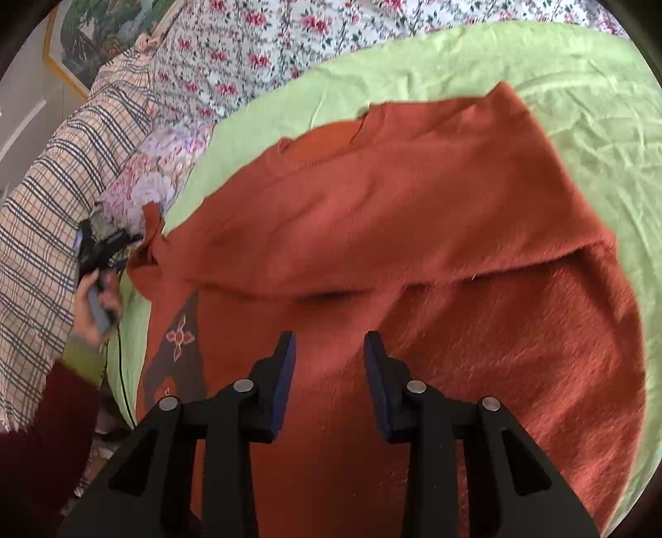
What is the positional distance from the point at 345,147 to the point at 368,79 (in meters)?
0.15

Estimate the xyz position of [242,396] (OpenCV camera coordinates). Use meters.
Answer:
(-0.027, 0.039, 0.070)

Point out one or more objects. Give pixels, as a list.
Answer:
- floral bedspread [257, 45]
- rust-orange knit sweater [413, 198]
- plaid blanket [45, 198]
- light green sheet [579, 103]

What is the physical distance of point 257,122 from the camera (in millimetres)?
421

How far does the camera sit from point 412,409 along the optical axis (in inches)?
2.74

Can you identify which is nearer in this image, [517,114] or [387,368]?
[387,368]

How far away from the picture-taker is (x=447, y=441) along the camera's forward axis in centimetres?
5.3

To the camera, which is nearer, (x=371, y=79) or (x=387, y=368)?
(x=387, y=368)

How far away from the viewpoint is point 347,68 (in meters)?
0.32

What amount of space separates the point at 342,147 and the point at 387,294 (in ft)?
0.60

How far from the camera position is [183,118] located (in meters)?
0.56

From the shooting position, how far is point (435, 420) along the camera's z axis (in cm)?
6.1

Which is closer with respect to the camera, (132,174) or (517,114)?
(517,114)

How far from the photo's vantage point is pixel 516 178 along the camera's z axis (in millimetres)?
116

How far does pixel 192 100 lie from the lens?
494mm

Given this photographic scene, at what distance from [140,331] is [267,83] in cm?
54.0

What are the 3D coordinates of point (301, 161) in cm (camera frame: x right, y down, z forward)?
(-3.0, -12.9, 27.7)

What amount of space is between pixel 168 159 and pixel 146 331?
0.49 m
